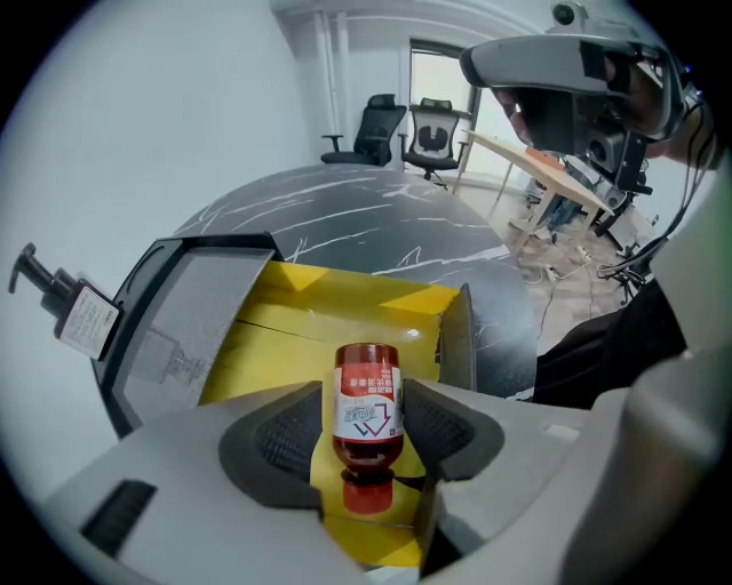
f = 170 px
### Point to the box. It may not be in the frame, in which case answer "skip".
column 299, row 326

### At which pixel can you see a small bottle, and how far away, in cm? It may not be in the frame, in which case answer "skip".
column 368, row 402, 9.5 centimeters

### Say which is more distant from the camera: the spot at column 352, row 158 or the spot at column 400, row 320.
the spot at column 352, row 158

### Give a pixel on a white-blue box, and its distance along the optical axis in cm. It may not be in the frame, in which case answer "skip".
skip

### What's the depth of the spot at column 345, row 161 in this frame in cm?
130.2 centimeters

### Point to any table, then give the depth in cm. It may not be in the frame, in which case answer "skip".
column 378, row 211, 27.3 centimeters

